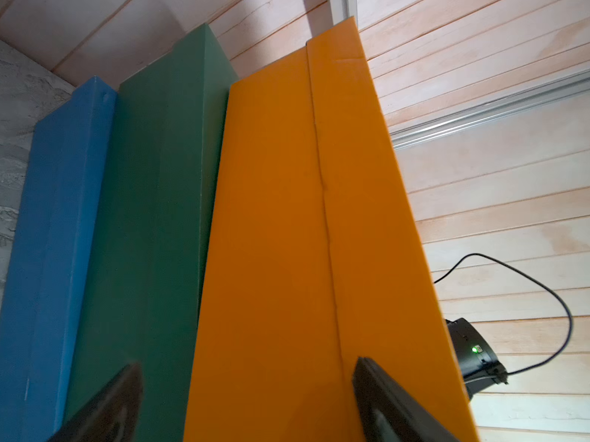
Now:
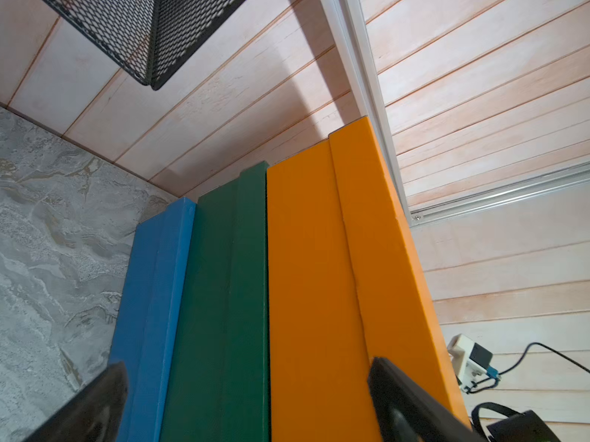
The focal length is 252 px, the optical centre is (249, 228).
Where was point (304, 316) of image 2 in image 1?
[252, 198]
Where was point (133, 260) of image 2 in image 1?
[32, 166]
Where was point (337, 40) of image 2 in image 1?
out of view
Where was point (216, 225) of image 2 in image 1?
[140, 110]
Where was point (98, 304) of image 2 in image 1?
out of view
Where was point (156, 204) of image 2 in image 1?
[64, 101]
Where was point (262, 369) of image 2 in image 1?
[198, 266]
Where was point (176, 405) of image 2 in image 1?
[91, 327]
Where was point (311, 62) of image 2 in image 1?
out of view
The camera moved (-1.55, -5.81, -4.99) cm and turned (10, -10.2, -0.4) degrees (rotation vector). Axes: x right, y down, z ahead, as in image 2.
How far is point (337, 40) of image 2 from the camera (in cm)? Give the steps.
Same point in image 1: out of view, so can't triangulate
Estimated depth ≈ 25.3 cm
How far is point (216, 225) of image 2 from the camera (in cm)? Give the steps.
Same point in image 1: (140, 110)
Lens distortion: small, but non-square pixels can throw off triangulation
Estimated depth ≈ 31.8 cm
